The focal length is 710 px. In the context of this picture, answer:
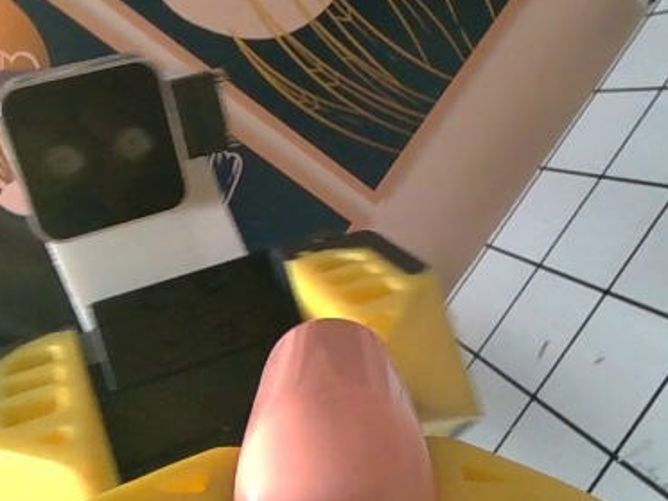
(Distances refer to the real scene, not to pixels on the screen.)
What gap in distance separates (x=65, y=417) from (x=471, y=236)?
0.70 meters

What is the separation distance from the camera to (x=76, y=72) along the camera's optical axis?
17.2cm

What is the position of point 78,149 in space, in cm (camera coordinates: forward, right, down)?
(17.6, -6.5, -2.5)

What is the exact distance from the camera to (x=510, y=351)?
0.62 m

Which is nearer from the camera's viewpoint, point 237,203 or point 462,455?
point 462,455

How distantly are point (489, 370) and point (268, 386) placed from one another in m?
0.57

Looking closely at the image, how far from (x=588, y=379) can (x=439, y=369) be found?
16.82 inches

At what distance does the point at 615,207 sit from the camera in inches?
24.10

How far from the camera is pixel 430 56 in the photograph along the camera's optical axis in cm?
79.0

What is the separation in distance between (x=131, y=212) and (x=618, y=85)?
65.3cm

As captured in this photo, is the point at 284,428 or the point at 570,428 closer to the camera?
the point at 284,428

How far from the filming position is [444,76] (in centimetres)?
79.8

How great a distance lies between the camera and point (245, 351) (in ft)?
0.60

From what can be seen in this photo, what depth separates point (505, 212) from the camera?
765 millimetres

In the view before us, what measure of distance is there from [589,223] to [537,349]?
0.13 m

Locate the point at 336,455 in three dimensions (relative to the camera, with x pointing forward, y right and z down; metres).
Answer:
(0.071, 0.000, 0.020)

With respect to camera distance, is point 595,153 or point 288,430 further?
point 595,153

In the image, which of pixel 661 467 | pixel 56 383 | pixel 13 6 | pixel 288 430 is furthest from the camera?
pixel 13 6

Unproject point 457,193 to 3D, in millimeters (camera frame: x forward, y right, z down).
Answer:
(820, 141, -66)

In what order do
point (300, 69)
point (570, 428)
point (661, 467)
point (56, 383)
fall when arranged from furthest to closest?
point (300, 69), point (570, 428), point (661, 467), point (56, 383)

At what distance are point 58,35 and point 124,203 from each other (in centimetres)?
58.4

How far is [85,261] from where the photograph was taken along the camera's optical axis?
194mm

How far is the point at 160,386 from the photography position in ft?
0.58
